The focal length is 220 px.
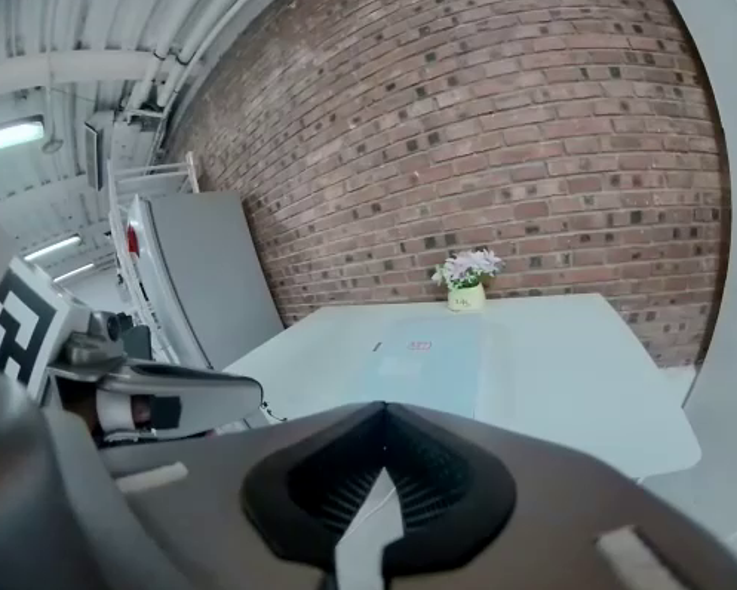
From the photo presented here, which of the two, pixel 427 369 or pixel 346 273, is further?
pixel 346 273

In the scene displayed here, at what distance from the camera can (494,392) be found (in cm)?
36.2

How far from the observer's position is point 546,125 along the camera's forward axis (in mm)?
448

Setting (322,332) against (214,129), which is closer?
(322,332)

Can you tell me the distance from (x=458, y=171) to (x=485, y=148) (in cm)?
11.1

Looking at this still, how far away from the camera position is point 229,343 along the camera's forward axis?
3.405 feet

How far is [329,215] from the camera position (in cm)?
95.1

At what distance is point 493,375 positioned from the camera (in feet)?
1.311

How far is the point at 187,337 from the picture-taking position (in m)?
0.865

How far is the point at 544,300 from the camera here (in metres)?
0.591

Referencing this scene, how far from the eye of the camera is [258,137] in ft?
3.248

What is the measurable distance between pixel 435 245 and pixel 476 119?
1.465ft

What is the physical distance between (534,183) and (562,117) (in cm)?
23.0

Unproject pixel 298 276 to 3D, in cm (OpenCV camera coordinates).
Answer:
(-38.0, -10.1, 119.4)

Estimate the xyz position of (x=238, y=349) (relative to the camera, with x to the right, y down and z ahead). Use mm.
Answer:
(-686, 281, 1077)

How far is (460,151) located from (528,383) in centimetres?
68.5

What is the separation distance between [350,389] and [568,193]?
2.735ft

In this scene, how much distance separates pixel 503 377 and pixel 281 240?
1.173m

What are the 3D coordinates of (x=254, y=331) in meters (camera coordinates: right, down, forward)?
(-0.633, 0.200, 1.168)

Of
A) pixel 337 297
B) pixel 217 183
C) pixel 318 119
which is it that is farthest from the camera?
pixel 217 183

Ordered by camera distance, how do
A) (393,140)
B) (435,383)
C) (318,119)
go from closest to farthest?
1. (435,383)
2. (393,140)
3. (318,119)

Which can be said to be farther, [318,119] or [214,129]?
[214,129]

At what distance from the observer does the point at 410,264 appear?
85.1 cm
